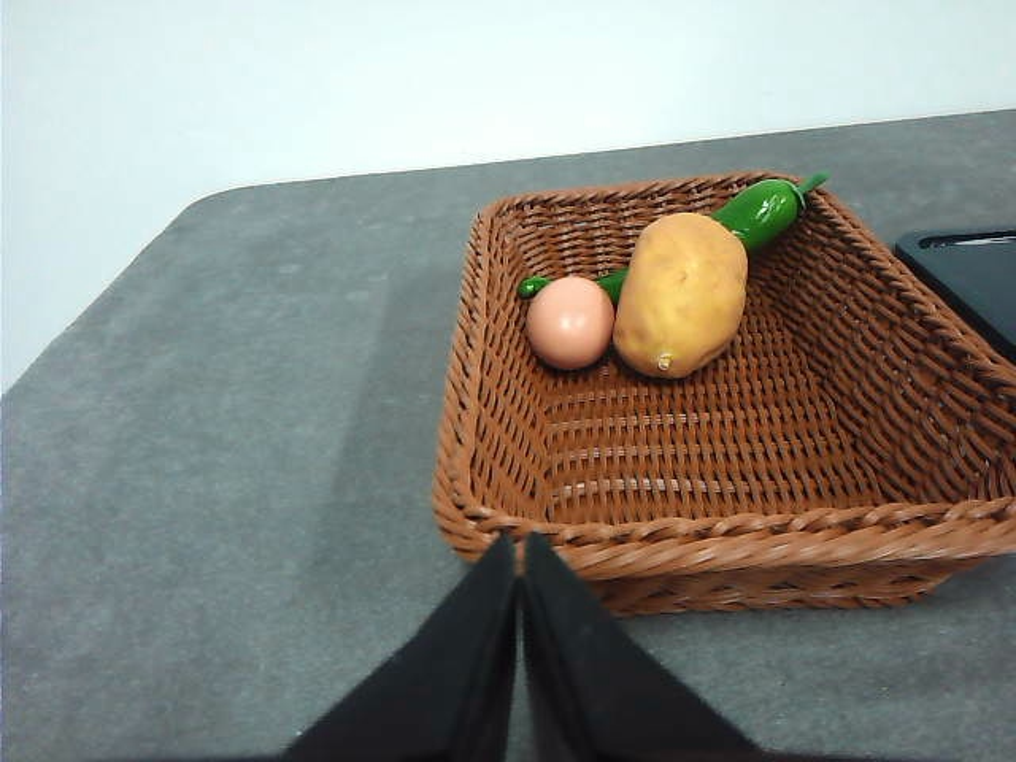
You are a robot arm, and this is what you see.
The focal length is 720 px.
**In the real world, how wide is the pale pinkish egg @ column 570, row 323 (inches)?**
1.6 in.

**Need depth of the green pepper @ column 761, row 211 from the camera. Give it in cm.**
38.9 cm.

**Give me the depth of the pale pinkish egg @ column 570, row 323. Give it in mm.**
337 mm.

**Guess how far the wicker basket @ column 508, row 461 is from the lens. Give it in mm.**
271 mm.

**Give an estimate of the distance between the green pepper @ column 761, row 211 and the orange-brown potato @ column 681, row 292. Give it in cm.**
11.2 cm.

